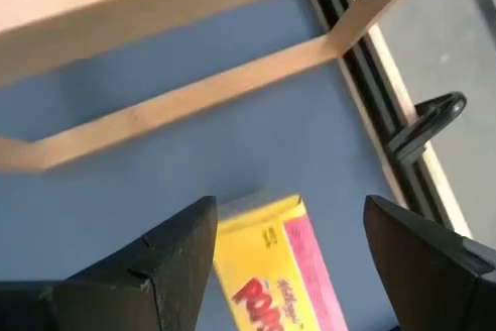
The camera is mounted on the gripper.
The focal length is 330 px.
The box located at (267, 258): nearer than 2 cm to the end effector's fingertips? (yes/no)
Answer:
no
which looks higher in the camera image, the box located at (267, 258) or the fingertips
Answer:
the fingertips
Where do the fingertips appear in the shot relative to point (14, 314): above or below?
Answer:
above
